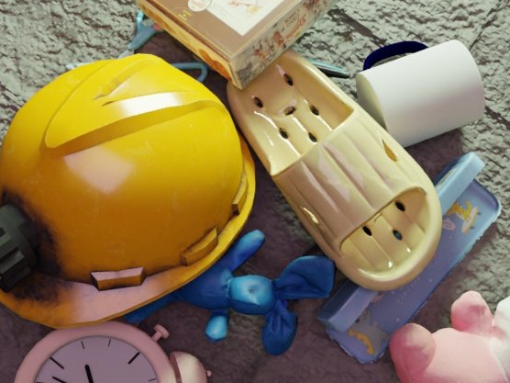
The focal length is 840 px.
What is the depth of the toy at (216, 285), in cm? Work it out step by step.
Edges: (124, 319), (334, 267)
True size parallel to the image plane ≈ 18.8 cm
Size in pixels = √((334 - 124)² + (319 - 267)²) = 216 px
Distance from the camera = focal length · true size / size in pixels = 840 · 18.8 / 216 = 73.1 cm
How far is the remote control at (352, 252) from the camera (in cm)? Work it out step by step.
Edges: (299, 216), (416, 216)
True size parallel to the image plane ≈ 10.6 cm
Size in pixels = 416 - 299 = 117 px
Distance from the camera = focal length · true size / size in pixels = 840 · 10.6 / 117 = 76.1 cm
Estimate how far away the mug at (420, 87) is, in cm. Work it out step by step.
Edges: (359, 105), (482, 80)
True size parallel to the image plane ≈ 11.8 cm
Size in pixels = √((482 - 359)² + (105 - 80)²) = 126 px
Distance from the camera = focal length · true size / size in pixels = 840 · 11.8 / 126 = 78.7 cm
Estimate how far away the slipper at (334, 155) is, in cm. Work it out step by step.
Edges: (265, 68), (419, 273)
True size parallel to the image plane ≈ 21.9 cm
Size in pixels = √((419 - 265)² + (273 - 68)²) = 256 px
Distance from the camera = focal length · true size / size in pixels = 840 · 21.9 / 256 = 71.9 cm
